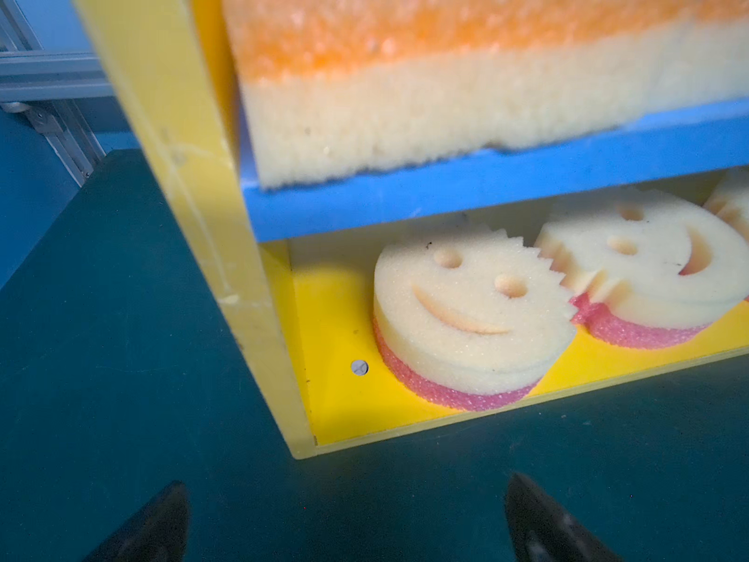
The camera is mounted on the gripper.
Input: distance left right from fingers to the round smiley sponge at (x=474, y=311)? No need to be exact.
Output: Right: 7 centimeters
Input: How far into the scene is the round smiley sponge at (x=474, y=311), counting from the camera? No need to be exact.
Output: Roughly 16 centimeters
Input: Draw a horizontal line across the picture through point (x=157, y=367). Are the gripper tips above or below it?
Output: Below
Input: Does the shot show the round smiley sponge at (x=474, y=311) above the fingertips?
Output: Yes
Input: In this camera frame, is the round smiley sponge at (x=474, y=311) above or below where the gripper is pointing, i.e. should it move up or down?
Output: Up
